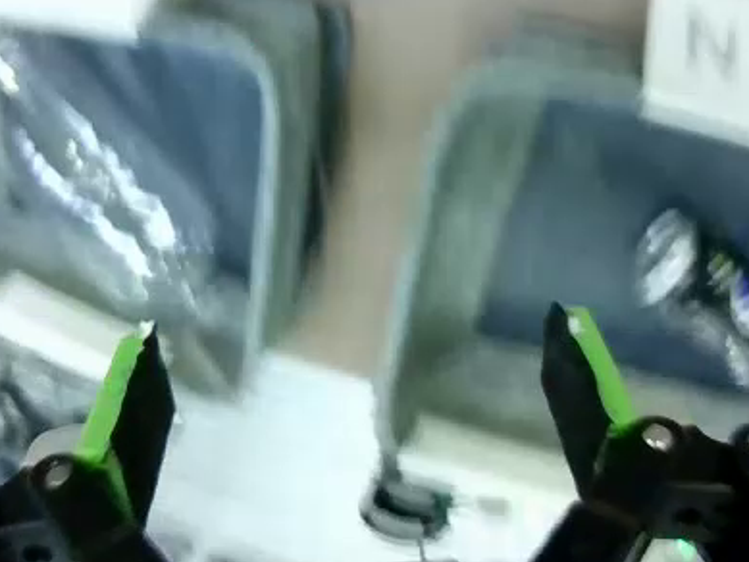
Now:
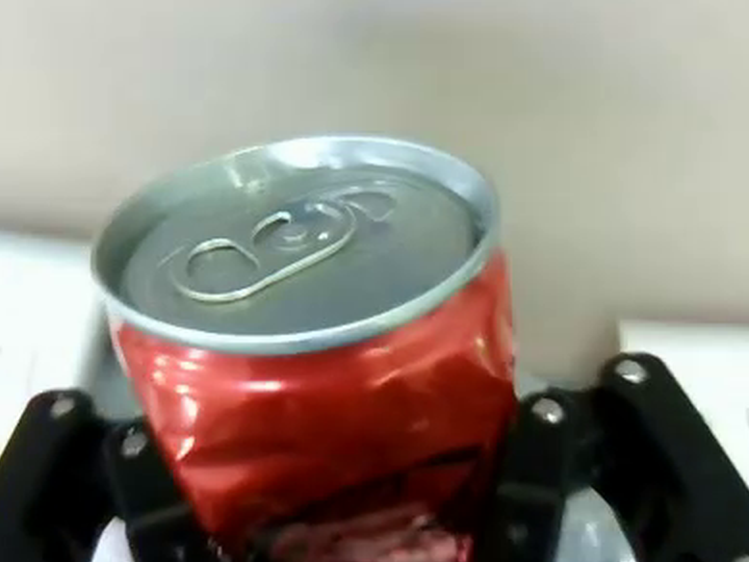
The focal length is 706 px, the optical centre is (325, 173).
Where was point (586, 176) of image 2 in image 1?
out of view
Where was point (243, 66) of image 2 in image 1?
out of view
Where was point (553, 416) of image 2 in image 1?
on the gripper
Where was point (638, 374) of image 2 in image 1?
on the gripper
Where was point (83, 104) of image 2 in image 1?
out of view
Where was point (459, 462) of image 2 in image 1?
on the gripper
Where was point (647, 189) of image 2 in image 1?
out of view
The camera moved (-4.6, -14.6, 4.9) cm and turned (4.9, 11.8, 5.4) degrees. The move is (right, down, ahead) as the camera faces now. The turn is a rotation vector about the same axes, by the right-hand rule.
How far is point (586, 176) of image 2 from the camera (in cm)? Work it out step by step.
In image 1: out of view, so can't triangulate
Estimated depth ≈ 27.8 cm
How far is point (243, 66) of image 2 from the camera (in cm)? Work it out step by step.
In image 1: out of view, so can't triangulate
Estimated depth ≈ 27.6 cm
